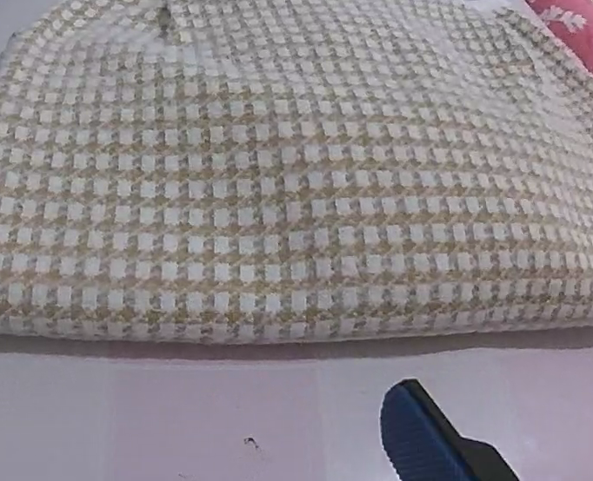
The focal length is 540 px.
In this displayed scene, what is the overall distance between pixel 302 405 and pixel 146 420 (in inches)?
2.77

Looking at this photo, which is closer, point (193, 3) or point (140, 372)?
point (140, 372)

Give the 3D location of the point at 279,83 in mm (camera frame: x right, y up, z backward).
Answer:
(-7, 92, -309)

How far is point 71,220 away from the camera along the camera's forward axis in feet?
0.81

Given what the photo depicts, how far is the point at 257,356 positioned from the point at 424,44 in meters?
0.27

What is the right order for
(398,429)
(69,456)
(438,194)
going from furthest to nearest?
(438,194), (69,456), (398,429)

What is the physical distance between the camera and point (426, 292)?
0.839ft

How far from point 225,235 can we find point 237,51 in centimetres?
15.5

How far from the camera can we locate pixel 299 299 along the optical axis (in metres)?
0.24

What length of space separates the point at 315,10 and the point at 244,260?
0.24 metres

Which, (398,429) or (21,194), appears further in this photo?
(21,194)

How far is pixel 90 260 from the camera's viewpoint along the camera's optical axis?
0.23 metres

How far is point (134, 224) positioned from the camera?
0.25 metres

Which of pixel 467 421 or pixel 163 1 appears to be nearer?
pixel 467 421

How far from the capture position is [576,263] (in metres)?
0.28

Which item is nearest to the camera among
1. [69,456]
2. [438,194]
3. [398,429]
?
[398,429]

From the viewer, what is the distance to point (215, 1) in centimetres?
39.5

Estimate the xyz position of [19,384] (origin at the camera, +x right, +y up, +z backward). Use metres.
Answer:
(-0.123, -0.067, -0.214)

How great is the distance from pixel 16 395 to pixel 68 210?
0.10 m

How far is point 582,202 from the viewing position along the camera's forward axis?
31.3cm

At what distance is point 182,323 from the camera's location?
0.751 feet

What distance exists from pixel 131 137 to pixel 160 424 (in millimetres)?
150

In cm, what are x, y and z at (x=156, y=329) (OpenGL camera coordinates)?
(-6.1, -3.9, -22.7)
